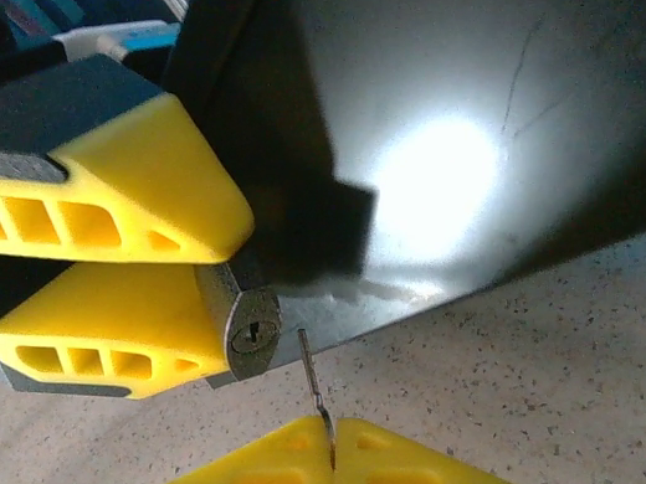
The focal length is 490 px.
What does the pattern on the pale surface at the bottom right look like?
It is covered in small dark speckles.
How long would a straight line from the surface at column 430, row 418 to the padlock at pixel column 250, row 333 be? A rough figure will do.
The 3D distance between the surface at column 430, row 418 and the padlock at pixel column 250, row 333 comes to 16 centimeters.
Identify the one closer to the camera: the padlock at pixel column 250, row 333 or the surface at column 384, row 451.
Of the surface at column 384, row 451 and the padlock at pixel column 250, row 333, the one nearer the lens is the surface at column 384, row 451.
depth of the surface at column 430, row 418
A rough figure will do.
The camera sees the surface at column 430, row 418 at a depth of 23 centimeters.
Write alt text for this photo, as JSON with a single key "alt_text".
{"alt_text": "Yellow and black gripper fingers hold a metal lock on the left, while another yellow gripper at the bottom holds a thin metal piece near a brightly lit grey panel."}
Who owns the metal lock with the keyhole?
Can't tell from the photo.
